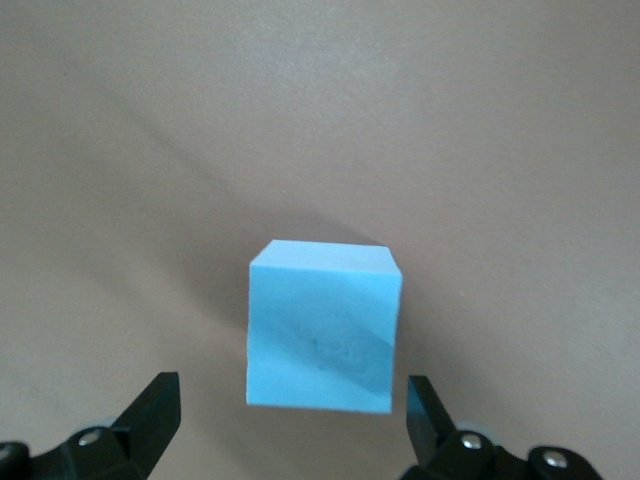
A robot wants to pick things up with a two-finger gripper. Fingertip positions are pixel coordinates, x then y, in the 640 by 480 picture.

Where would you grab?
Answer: [[238, 309], [409, 320]]

